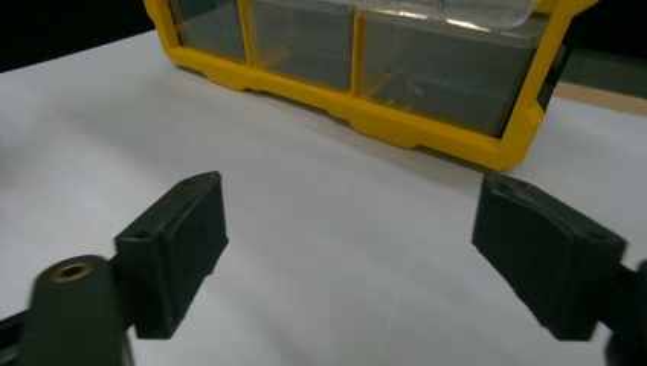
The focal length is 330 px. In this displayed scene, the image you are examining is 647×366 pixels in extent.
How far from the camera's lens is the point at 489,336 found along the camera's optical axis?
0.155 meters

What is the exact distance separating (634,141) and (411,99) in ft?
0.624

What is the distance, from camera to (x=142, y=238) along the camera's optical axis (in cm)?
6.6

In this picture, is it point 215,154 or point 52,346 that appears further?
point 215,154

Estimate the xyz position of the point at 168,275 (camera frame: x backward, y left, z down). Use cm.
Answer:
(-6.9, 3.2, 1.9)

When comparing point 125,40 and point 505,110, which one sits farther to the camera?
point 125,40

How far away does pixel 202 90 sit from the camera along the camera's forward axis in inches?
13.89

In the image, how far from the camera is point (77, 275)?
0.063m

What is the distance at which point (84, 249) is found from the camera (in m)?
0.196

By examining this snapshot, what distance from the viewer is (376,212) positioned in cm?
21.7

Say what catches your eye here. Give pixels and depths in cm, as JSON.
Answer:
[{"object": "organiser", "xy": [382, 115], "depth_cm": 25.9}]

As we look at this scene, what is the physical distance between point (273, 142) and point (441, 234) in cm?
15.2

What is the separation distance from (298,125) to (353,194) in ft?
0.325

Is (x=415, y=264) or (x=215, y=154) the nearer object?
(x=415, y=264)

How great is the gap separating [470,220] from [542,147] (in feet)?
0.366

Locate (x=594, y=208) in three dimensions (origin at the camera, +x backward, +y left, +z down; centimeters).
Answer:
(-21.3, -17.7, 1.6)

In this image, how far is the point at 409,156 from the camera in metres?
0.260

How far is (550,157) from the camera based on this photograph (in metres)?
0.252
